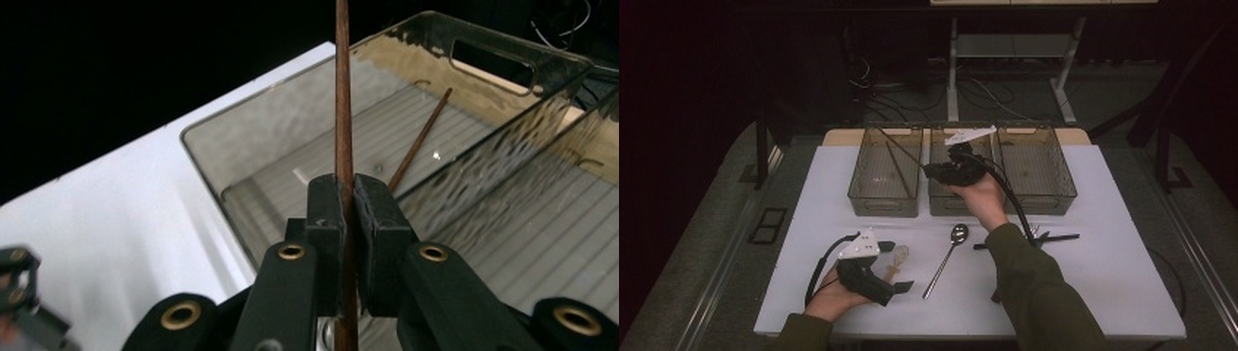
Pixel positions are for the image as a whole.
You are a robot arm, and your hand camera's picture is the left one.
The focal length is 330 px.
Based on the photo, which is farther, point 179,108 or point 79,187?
point 179,108

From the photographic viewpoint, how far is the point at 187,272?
25.4cm

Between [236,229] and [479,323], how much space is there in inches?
5.76

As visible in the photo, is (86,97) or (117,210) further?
(86,97)

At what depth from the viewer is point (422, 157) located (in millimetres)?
286

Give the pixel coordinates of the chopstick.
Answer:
(342, 87)

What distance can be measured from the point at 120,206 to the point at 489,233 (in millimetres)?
323

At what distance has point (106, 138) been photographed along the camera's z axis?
1.676ft

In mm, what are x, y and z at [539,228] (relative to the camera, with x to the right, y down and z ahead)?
(162, 37, 226)

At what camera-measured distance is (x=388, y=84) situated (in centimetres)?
34.4

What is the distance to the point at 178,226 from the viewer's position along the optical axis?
0.942 ft

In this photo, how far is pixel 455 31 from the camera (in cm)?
29.7

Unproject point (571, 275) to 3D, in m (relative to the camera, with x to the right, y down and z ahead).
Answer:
(0.165, 0.063, 0.201)

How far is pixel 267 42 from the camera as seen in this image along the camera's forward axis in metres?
0.603

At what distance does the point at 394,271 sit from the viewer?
0.073 m

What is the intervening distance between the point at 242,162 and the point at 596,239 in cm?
27.2

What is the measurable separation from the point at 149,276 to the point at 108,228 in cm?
8.0

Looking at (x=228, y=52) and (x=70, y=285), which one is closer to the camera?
(x=70, y=285)
